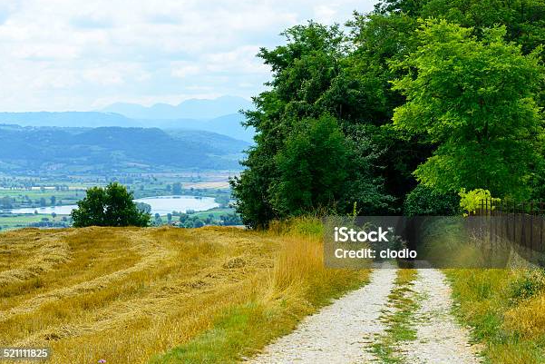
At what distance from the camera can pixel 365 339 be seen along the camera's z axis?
1089cm

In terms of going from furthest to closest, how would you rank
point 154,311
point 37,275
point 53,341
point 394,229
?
point 394,229, point 37,275, point 154,311, point 53,341

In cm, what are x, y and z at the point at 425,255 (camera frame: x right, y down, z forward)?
(792, 380, 3277)

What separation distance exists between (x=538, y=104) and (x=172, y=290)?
1179 inches

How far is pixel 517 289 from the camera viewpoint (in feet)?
39.5

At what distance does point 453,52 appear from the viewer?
30749mm

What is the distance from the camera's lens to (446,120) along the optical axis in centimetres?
2998

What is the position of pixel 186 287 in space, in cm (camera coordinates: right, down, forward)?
(-238, 291, 1753)

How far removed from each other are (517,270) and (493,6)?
1224 inches

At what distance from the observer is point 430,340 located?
423 inches

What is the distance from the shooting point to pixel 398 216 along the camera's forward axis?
36176 millimetres

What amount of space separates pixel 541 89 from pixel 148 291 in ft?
107

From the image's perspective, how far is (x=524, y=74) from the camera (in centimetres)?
3067

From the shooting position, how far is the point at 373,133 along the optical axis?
3786 cm

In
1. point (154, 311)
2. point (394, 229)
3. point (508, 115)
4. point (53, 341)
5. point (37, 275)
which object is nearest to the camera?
point (53, 341)

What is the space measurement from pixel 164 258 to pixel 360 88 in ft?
59.9

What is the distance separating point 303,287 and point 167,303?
11.0ft

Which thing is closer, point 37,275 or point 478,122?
point 37,275

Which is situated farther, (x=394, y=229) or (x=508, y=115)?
(x=394, y=229)

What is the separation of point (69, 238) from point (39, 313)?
19922 millimetres

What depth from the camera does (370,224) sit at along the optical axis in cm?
3004

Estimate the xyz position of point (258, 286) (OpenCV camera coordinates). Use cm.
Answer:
(-31, 236, 1438)

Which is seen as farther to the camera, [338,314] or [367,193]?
[367,193]
